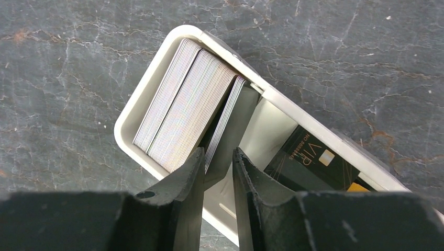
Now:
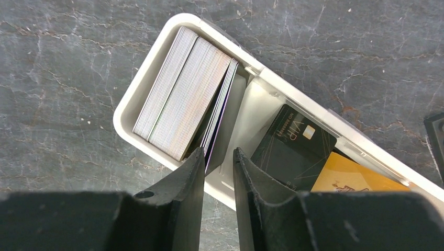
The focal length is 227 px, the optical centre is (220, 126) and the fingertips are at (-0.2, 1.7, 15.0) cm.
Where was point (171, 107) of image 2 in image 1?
[170, 121]
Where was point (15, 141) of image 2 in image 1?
[44, 138]
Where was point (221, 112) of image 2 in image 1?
[225, 127]
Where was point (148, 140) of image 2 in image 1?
[147, 153]
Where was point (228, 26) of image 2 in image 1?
[243, 35]
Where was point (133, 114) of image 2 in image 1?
[134, 125]
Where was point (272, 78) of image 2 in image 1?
[277, 99]
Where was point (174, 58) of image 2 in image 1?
[175, 70]
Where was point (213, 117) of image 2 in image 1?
[217, 133]
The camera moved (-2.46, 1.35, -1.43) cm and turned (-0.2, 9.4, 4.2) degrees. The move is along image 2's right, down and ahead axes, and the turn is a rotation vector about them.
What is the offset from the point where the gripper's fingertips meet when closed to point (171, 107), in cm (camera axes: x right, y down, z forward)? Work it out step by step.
Match in image 1: (170, 121)
Lens distortion: small
With the camera's turn undone = (170, 121) rotated by (0.2, -9.4, -4.2) degrees = (129, 125)
Shift in x = 129 − 171 = -42 px
Pixels from centre = 129 − 220 = -91 px
Depth = (focal length × move right − pixels from centre × move ahead) / shift = (227 × (-2.46) − (-91) × (-1.43)) / (-42) = (-558.42 − 130.13) / (-42) = -688.55 / (-42) = 16.4 cm
Right of the camera = (x − centre x) × depth / focal length = (171 − 220) × 16.4 / 227 = -3.5 cm
Down from the camera = (y − centre y) × depth / focal length = (107 − 126) × 16.4 / 227 = -1.4 cm
Offset = (right, down, depth) − fingertips = (-3.5, -1.4, 16.4) − (-0.2, 1.7, 15.0) = (-3.3, -3.1, 1.4) cm
If I closed now, would that point be between the fingertips? no
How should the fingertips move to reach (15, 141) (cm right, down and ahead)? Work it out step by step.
Match in image 1: (44, 138)
Lens distortion: small
With the camera's turn undone = (44, 138) rotated by (0.2, -9.4, -4.2) degrees = (-23, 156)
Shift in x = -23 − 15 = -38 px
Pixels from centre = -23 − 220 = -243 px
Depth = (focal length × move right − pixels from centre × move ahead) / shift = (227 × (-2.46) − (-243) × (-1.43)) / (-38) = (-558.42 − 347.49) / (-38) = -905.91 / (-38) = 23.8 cm
Right of the camera ≈ -21.8 cm
Down from the camera ≈ 1.7 cm
Offset = (right, down, depth) − fingertips = (-21.8, 1.7, 23.8) − (-0.2, 1.7, 15.0) = (-21.6, 0.0, 8.8) cm
If I closed now, would that point be between the fingertips? no
